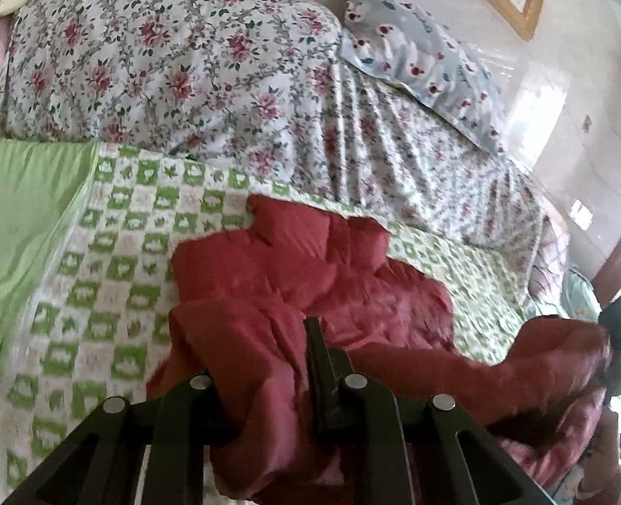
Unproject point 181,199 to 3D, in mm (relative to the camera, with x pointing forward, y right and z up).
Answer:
(455, -219, 92)

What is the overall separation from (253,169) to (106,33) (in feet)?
1.223

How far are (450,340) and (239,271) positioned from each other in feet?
1.121

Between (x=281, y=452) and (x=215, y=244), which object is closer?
(x=281, y=452)

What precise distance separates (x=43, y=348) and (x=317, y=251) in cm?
41.9

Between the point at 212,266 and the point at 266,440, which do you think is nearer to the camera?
the point at 266,440

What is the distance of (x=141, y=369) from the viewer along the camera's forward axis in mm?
255

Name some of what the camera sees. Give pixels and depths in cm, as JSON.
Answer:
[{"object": "blue pillow", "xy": [423, 61], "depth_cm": 46.5}, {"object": "green-and-white checked bedspread", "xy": [112, 244], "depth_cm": 34.9}, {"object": "floral duvet", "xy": [178, 61], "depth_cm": 34.4}, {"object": "red padded jacket", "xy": [310, 273], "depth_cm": 35.6}]

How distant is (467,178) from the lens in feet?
2.358

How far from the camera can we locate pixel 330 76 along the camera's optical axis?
1.410 feet

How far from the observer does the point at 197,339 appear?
0.329 feet

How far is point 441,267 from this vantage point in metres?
0.673

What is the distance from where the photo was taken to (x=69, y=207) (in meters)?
0.341

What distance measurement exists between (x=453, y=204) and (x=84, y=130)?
0.884 metres

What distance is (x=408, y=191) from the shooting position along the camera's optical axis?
2.112 ft

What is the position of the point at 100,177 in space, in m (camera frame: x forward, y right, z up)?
(0.386, -0.351, 0.129)

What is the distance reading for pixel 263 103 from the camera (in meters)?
0.422

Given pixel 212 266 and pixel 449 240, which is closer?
pixel 212 266
